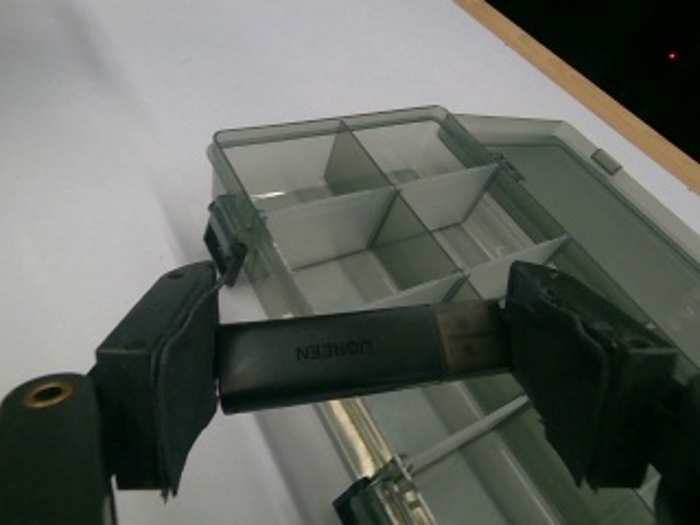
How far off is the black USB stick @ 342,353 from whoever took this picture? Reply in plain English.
Its depth is about 82 mm.
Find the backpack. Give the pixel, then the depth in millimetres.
No backpack in view, so I can't say.
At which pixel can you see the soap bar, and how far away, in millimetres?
No soap bar in view, so I can't say.
